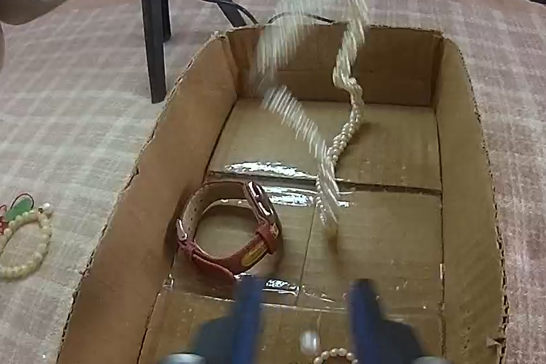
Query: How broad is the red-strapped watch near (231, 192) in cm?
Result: 5.5
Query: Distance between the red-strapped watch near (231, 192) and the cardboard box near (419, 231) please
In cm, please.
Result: 11.5
